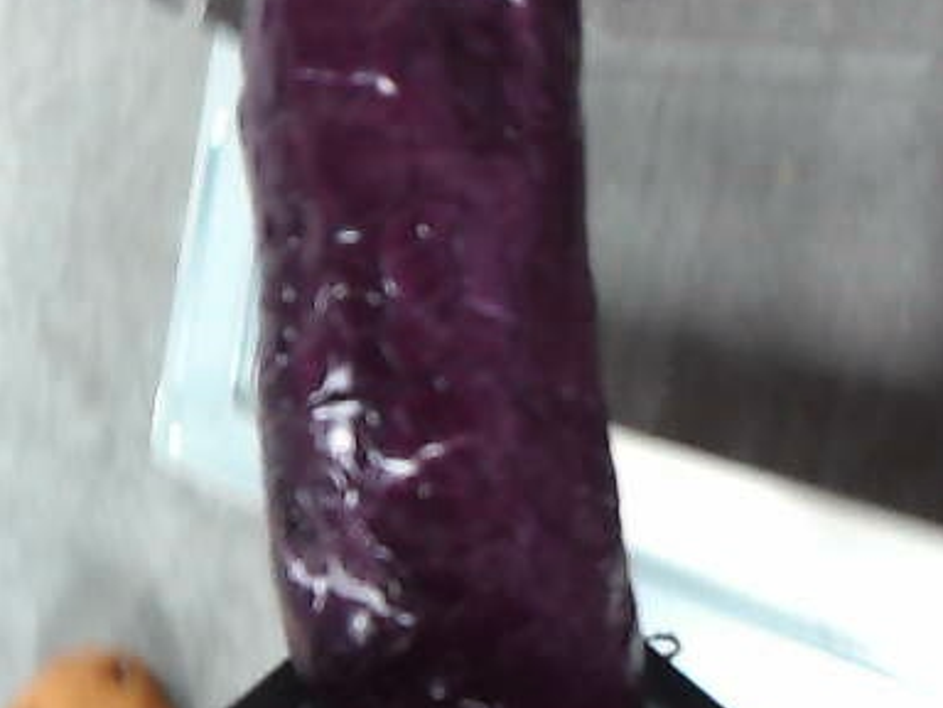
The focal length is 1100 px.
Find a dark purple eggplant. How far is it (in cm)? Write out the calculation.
Location: (455, 593)
Endpoints: (262, 419), (600, 387)
Size in pixels = √((600 − 262)² + (419 − 387)²) = 340 px
True size ≈ 3.2 cm
Distance from the camera = focal length × true size ÷ size in pixels = 1100 × 3.2 ÷ 340 = 10.4 cm
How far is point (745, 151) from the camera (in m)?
0.229
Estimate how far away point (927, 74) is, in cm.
20.6
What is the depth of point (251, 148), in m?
0.101
